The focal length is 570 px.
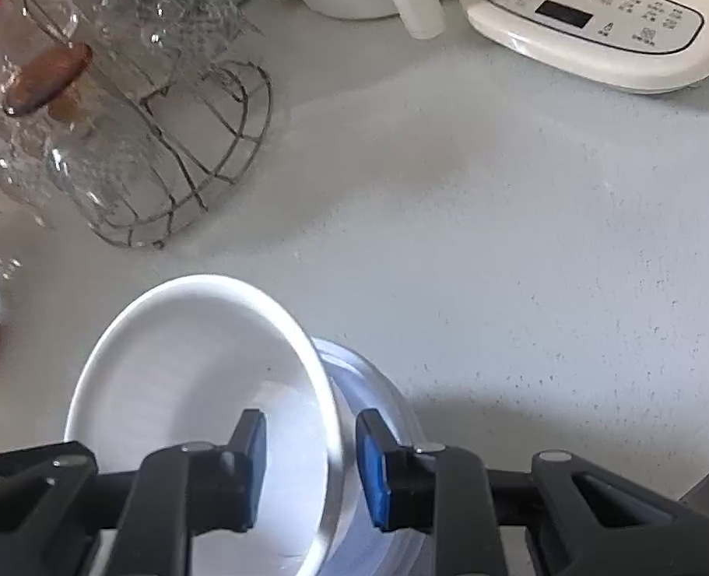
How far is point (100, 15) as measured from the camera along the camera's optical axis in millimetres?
290

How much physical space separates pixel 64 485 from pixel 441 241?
0.744 feet

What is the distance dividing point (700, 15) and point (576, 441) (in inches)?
8.58

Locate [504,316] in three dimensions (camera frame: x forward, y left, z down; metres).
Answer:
(0.251, -0.067, 0.013)

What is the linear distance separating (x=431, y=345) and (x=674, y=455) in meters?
0.119

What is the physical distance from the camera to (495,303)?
0.255m

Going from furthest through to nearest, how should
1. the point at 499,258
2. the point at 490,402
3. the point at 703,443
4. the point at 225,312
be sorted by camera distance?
the point at 499,258 > the point at 490,402 > the point at 703,443 > the point at 225,312

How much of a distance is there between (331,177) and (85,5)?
195mm

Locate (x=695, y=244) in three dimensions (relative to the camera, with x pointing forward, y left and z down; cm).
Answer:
(22.7, -15.5, -1.9)

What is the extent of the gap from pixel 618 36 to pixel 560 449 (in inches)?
7.77

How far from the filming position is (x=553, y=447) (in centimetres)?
21.8

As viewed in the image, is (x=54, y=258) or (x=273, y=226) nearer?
(x=273, y=226)

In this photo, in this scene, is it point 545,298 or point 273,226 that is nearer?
point 545,298

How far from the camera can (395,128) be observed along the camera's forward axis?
322 millimetres

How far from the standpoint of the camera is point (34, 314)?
1.267ft

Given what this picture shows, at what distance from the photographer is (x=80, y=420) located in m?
0.171

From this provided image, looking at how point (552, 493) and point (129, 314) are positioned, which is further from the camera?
point (129, 314)

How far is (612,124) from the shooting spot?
10.58 inches

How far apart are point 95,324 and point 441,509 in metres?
0.331

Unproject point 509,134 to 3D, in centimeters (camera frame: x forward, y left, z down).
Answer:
(29.1, -8.3, -8.1)

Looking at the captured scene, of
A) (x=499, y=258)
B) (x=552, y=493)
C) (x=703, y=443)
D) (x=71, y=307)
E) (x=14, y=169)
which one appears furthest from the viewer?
(x=71, y=307)

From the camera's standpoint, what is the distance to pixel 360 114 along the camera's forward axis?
0.338 m

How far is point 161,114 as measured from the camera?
41.4cm
